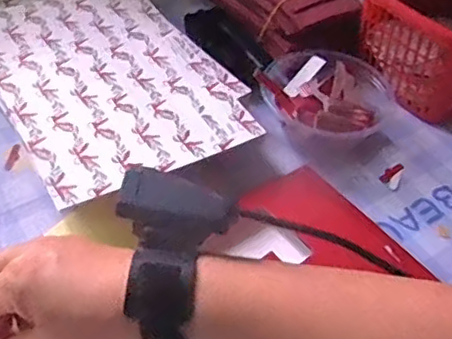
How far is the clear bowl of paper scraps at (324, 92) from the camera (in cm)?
56.0
